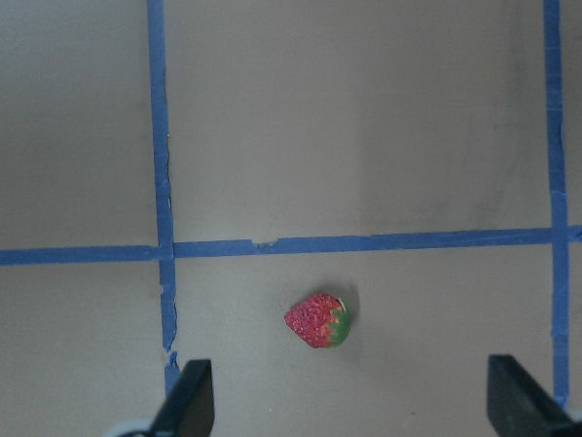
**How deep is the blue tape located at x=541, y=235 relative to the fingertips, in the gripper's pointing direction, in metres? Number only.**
0.119

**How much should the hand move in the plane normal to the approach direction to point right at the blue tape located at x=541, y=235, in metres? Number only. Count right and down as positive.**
(0.126, -0.027)

